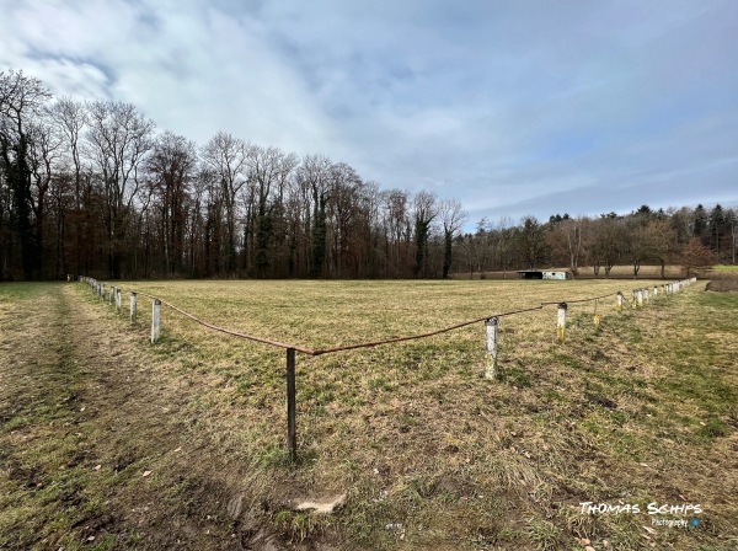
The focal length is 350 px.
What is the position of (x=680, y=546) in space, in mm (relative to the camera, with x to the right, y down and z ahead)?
(2325, 2022, 2609)

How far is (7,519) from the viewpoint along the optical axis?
9.62ft

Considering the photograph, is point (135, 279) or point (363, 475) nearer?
point (363, 475)

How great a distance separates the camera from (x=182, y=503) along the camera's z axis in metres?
3.21

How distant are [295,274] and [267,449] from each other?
53080mm

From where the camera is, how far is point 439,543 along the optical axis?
8.78 ft

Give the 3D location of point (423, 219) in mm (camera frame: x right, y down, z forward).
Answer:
(11094, -11344, 70938)

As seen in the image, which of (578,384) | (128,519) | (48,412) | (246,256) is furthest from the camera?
(246,256)

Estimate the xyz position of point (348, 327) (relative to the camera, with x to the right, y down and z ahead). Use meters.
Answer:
(-0.62, 1.59, 10.62)

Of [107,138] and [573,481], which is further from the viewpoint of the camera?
[107,138]

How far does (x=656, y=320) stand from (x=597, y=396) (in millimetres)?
10218

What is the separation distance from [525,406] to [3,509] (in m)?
5.76

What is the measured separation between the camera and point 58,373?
258 inches

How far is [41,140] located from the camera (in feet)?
125

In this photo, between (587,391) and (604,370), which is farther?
(604,370)

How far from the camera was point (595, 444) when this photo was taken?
406 centimetres

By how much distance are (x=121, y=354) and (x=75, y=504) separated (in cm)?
569

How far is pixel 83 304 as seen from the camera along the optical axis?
16.2 m

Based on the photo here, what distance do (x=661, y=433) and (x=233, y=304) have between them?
1551 cm

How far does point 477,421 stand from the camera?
4.54 metres

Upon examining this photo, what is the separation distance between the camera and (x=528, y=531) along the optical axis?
9.09 feet

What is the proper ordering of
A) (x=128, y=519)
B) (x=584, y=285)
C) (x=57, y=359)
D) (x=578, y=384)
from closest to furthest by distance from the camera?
(x=128, y=519)
(x=578, y=384)
(x=57, y=359)
(x=584, y=285)

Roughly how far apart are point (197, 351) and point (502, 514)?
22.7ft
